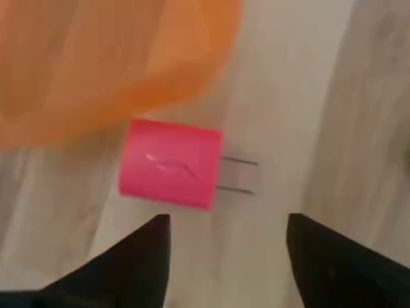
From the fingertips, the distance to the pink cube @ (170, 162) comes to 0.04 m.
